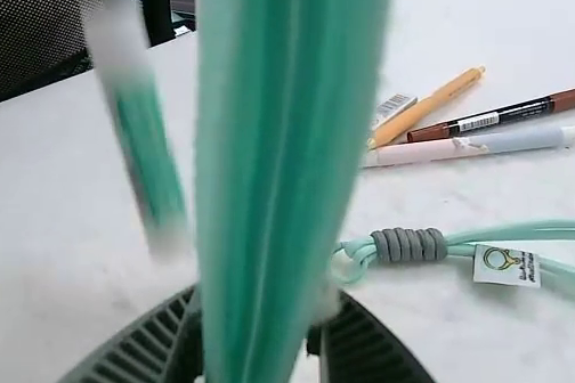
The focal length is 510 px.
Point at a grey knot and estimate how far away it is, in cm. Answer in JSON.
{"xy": [407, 243], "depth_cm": 27.4}
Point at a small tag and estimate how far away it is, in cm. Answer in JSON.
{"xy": [507, 265], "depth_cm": 25.6}
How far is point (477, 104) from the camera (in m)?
0.384
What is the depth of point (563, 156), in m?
0.328
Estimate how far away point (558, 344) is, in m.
0.233
